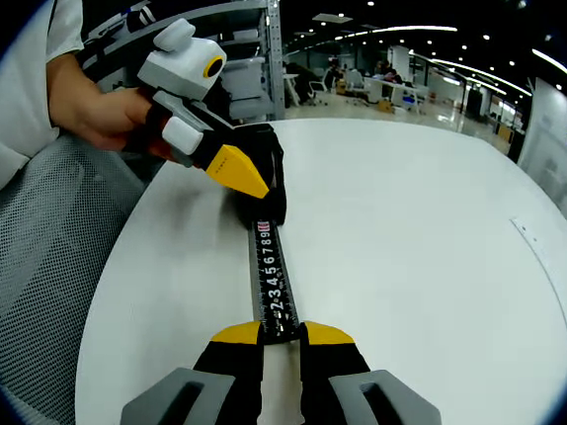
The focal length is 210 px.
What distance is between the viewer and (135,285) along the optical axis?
0.152m

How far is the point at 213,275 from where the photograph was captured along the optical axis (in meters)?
0.164

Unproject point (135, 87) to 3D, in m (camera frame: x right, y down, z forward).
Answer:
(-0.145, -0.125, 0.140)

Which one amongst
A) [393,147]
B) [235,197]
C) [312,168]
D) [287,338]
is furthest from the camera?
[393,147]

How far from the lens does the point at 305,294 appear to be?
14.8 cm

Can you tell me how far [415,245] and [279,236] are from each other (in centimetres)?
13.4

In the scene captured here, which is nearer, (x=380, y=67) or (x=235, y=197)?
(x=235, y=197)

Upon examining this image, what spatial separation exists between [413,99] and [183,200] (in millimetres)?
5021

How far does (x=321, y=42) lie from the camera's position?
13.262ft

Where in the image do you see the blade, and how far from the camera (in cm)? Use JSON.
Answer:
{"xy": [272, 283], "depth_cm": 13.8}

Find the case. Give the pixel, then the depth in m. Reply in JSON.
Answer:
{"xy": [266, 169], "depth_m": 0.183}

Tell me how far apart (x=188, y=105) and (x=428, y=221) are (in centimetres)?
28.4

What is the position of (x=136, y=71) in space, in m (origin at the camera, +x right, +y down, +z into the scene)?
(-0.134, -0.130, 0.123)

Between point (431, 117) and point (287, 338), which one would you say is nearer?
point (287, 338)

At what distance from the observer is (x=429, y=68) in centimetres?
336.5

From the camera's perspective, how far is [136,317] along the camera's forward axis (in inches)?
5.00

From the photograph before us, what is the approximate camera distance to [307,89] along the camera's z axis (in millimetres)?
3829

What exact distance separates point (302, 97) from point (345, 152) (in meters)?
4.253

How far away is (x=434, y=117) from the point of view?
128.31 inches
